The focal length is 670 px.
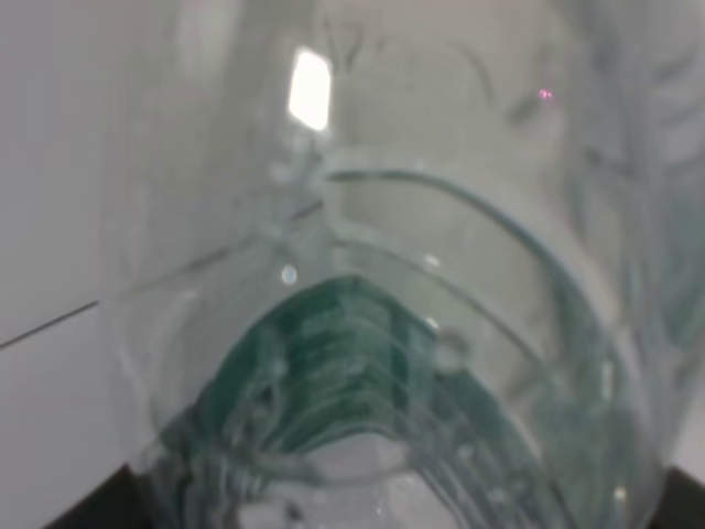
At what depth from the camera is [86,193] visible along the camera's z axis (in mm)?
361

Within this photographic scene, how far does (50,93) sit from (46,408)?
16.7 centimetres

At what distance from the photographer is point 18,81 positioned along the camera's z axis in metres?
0.33

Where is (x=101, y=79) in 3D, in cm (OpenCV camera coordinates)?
(-12.6, -9.1, 34.1)

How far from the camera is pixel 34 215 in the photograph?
354 millimetres

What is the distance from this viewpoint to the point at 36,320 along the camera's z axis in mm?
374

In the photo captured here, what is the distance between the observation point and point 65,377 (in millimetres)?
369

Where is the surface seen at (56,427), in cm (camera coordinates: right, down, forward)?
(-16.2, 9.1, 37.2)

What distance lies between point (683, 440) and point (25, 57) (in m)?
0.37

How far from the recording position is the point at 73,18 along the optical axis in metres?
0.33

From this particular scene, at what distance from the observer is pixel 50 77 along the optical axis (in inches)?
13.09

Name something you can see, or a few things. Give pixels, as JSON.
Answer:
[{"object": "bottle", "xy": [364, 332]}]

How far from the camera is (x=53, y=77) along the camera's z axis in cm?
33.3
